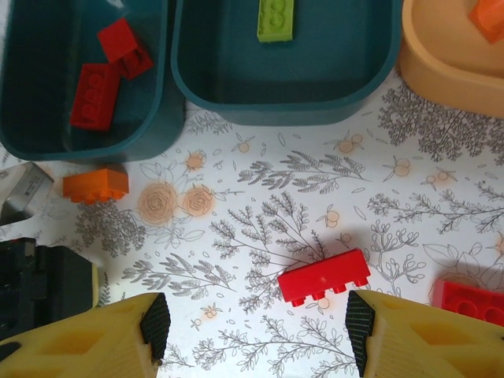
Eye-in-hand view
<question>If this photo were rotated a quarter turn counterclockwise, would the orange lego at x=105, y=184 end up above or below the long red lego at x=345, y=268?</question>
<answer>below</answer>
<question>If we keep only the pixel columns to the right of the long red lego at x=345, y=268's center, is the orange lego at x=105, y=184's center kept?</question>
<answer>no</answer>
